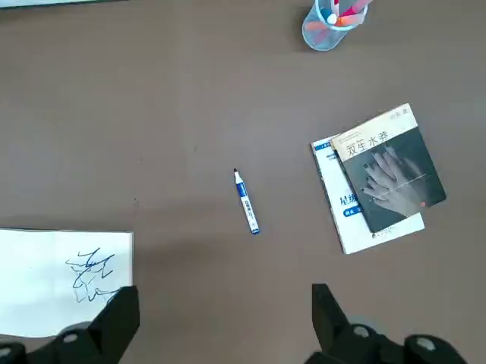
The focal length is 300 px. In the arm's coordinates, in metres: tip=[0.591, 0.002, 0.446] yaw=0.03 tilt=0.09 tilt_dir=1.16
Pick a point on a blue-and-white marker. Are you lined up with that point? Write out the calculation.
Blue-and-white marker: pixel (240, 185)
Going straight down, the gripper lands at: (232, 202)
Offset right in the picture ~ 0.016 m
Offset up in the picture ~ 0.036 m
Picture right, in the arm's axes = (cos(yaw), sin(yaw)) = (cos(0.03), sin(0.03)) = (1.000, 0.030)
Picture up, in the arm's axes = (-sin(yaw), cos(yaw)) = (-0.030, 1.000)
Move = offset right * picture right + offset up * picture up = 0.016 * (1.000, 0.030) + 0.036 * (-0.030, 1.000) = (0.015, 0.036) m
Target = tip + move = (0.591, 0.002) + (0.015, 0.036) = (0.606, 0.038) m
Length of the move = sqrt(0.015**2 + 0.036**2) = 0.039 m
Lined up (within 0.02 m)? 0.039 >= 0.02, so no
